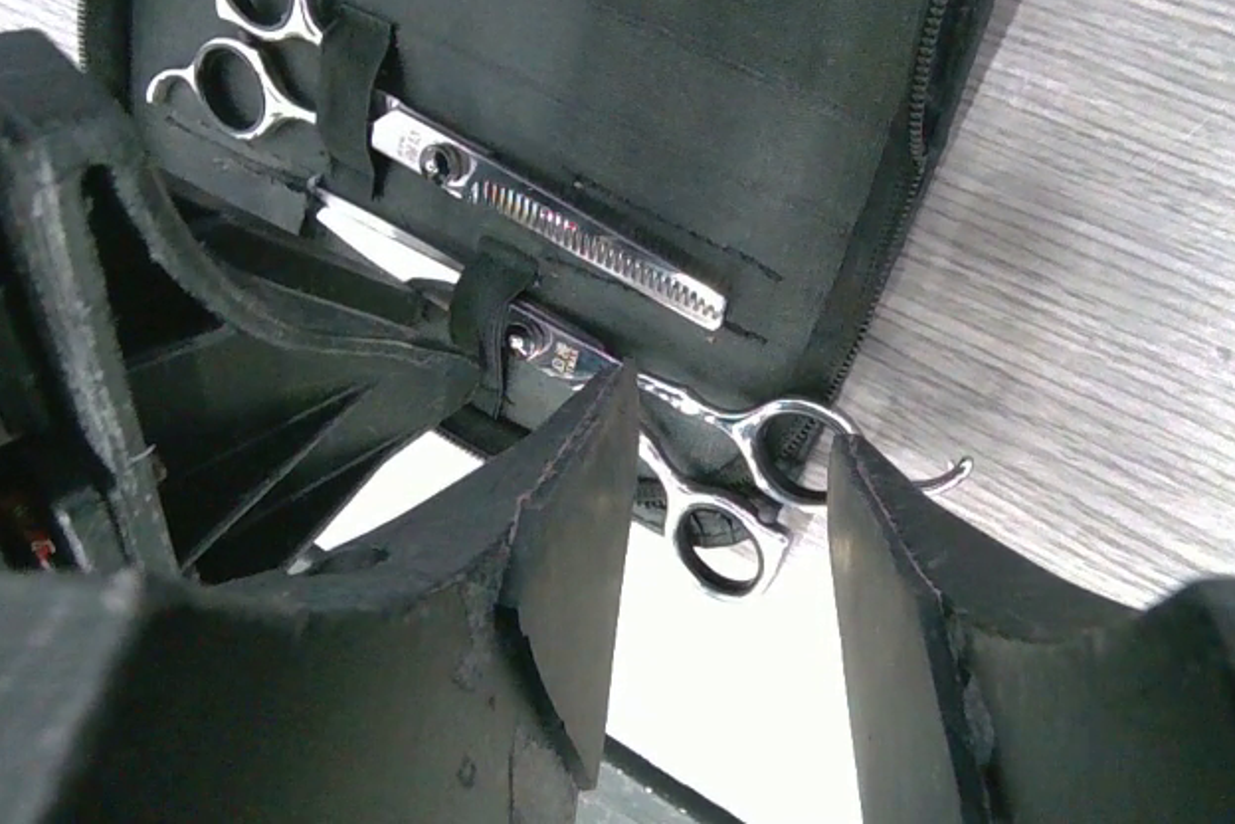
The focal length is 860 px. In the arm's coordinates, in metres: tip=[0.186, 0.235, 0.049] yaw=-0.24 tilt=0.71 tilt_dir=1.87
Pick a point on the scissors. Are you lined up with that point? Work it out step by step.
Scissors: at (412, 141)
Spot straight below the gripper: (793, 390)
Gap right in the picture: about -0.088 m
Gap up in the picture: about 0.049 m
Picture right, in the arm's axes = (cos(yaw), sin(yaw)) = (cos(-0.24), sin(-0.24)) = (0.971, -0.238)
Picture up, in the arm's axes = (-sin(yaw), cos(yaw)) = (0.238, 0.971)
Move = gap right * picture right + gap up * picture up = -0.088 * (0.971, -0.238) + 0.049 * (0.238, 0.971) = (-0.074, 0.069) m
New position = tip + move = (0.186, 0.235) + (-0.074, 0.069) = (0.112, 0.304) m
Length of the move = sqrt((-0.074)^2 + 0.069^2) = 0.101 m
Lined up (within 0.02 m)? 0.101 >= 0.02, so no
